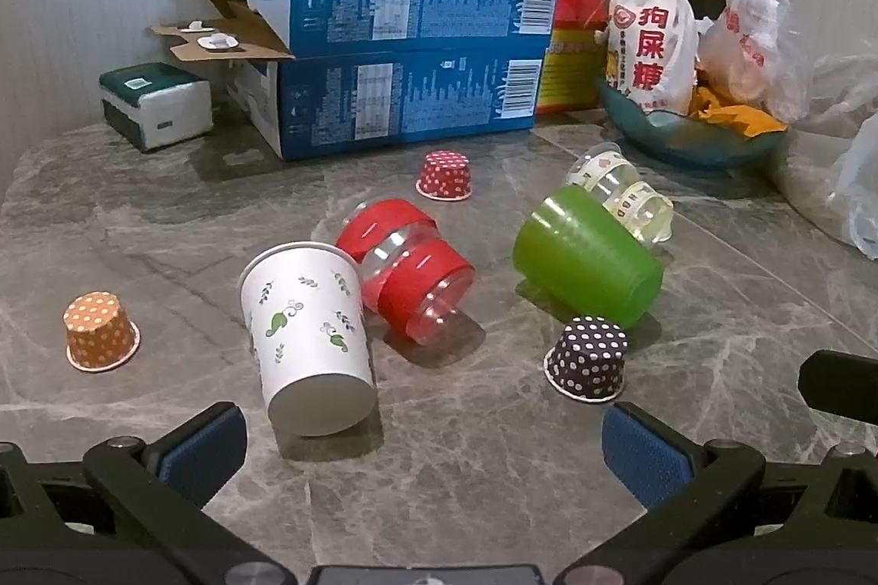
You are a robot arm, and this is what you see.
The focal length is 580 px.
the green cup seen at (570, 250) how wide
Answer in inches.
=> 2.4 inches or so.
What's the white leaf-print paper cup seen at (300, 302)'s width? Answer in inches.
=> It's about 2.2 inches across.
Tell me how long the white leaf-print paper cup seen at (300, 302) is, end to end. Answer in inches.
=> I'd guess 3.9 inches.
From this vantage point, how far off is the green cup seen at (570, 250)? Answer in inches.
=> Maybe 13.5 inches.
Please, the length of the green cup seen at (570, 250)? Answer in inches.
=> 3.7 inches, roughly.
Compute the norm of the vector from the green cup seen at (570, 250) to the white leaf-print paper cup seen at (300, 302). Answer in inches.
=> roughly 6.6 inches
